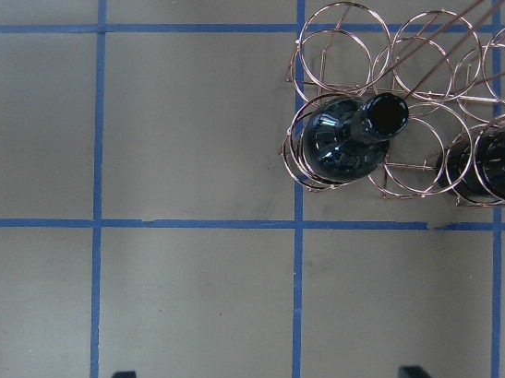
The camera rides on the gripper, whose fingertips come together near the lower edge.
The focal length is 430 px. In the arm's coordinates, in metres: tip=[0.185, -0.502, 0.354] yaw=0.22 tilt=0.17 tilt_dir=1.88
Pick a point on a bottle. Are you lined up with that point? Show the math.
Bottle: at (348, 133)
Where the gripper would land: (249, 287)
Error right in the picture: about 0.074 m
Error up in the picture: about 0.131 m
Picture right, in the arm's axes = (cos(yaw), sin(yaw)) = (cos(0.22), sin(0.22)) = (0.976, 0.218)
Picture up, in the arm's axes = (-sin(yaw), cos(yaw)) = (-0.218, 0.976)
Move = error right * picture right + error up * picture up = 0.074 * (0.976, 0.218) + 0.131 * (-0.218, 0.976) = (0.044, 0.144) m
Goal = tip + move = (0.185, -0.502) + (0.044, 0.144) = (0.229, -0.358) m
Distance to move = sqrt(0.044^2 + 0.144^2) = 0.151 m
Lined up (within 0.02 m)? 0.151 >= 0.02, so no
